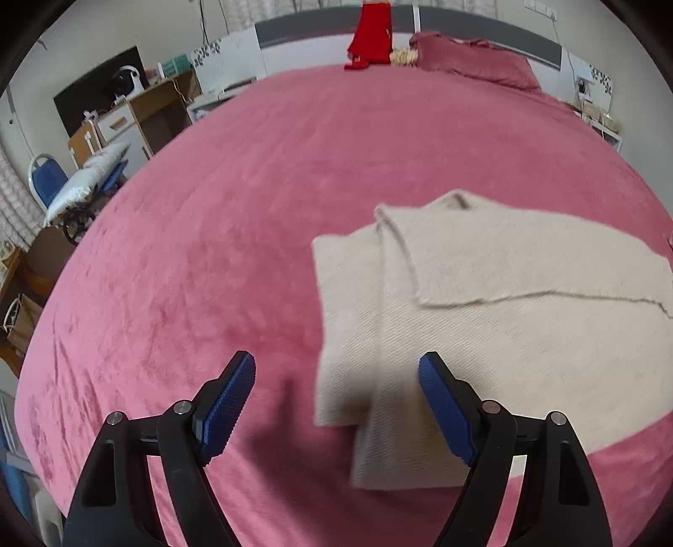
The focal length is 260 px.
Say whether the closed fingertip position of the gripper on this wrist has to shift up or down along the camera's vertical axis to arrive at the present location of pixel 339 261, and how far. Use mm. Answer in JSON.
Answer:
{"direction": "up", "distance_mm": 54}

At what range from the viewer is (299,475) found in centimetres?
12.6

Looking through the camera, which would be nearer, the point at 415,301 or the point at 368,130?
the point at 415,301

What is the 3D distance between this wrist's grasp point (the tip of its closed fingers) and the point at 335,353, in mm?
19

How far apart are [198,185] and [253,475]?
1.356ft

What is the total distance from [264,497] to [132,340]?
0.663 ft

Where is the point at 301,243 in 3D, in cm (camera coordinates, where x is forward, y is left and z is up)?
(24.7, 3.5, 4.2)

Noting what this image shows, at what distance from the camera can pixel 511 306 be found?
13.7cm

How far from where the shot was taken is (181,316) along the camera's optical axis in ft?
0.695

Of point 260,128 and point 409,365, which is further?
point 260,128

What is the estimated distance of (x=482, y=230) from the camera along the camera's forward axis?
17.5 centimetres

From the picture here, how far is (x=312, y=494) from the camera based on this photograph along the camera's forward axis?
0.388 feet

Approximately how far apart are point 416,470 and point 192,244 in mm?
313

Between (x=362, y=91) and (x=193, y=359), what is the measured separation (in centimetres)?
74.9

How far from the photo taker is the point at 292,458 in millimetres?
133

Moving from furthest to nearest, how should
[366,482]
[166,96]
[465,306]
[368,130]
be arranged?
[166,96] → [368,130] → [465,306] → [366,482]

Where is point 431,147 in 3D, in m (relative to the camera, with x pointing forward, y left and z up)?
(0.336, -0.145, 0.212)

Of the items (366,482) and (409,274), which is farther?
(409,274)

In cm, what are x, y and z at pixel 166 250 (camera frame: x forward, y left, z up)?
(28.1, 22.1, 4.8)

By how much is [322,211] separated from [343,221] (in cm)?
3.1

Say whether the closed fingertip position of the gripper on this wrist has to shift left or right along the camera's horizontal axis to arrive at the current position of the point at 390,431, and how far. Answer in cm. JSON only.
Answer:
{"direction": "right", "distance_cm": 2.8}

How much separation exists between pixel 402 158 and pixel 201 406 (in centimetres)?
36.0

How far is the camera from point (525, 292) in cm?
13.9

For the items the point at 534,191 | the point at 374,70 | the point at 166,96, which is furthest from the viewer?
the point at 166,96

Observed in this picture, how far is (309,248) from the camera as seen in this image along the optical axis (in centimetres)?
24.2

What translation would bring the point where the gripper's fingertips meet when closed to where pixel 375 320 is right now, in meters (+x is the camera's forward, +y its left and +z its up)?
(0.024, -0.024, 0.014)

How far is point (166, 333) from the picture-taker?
0.665 ft
